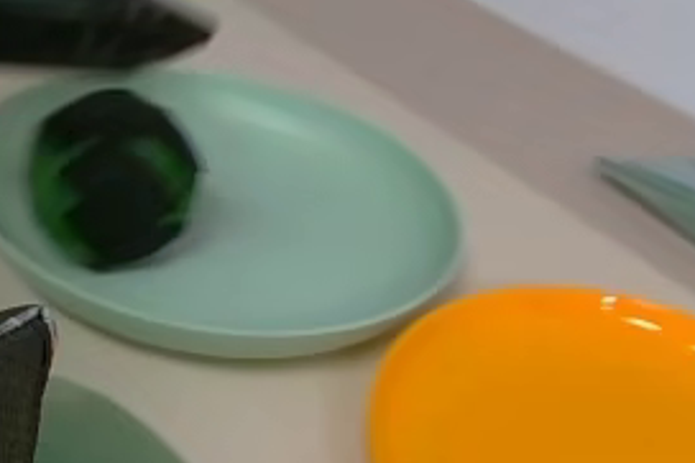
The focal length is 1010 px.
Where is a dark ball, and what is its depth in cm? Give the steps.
Location: (113, 175)
Edges: (59, 108), (163, 247)
Size in pixels = √((163 - 59)² + (247 - 108)²) = 174 px
Physical size ≈ 6.6 cm
Distance = focal length · physical size / size in pixels = 1010 · 6.6 / 174 = 38.3 cm
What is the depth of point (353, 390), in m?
0.358
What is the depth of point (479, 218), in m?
0.491
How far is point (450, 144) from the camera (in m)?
0.561
